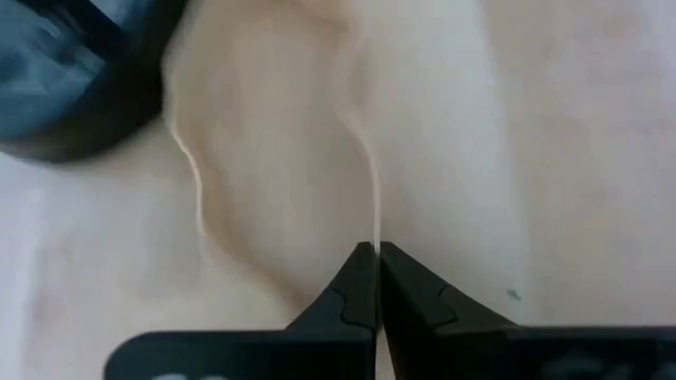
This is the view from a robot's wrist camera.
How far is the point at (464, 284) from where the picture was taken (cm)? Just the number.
10.1

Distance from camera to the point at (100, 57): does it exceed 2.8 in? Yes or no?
yes

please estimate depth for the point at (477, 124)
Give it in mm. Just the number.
110

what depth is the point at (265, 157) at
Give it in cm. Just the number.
12.4

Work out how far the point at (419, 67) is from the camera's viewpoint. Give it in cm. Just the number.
11.8

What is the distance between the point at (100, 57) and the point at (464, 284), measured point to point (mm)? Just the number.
139

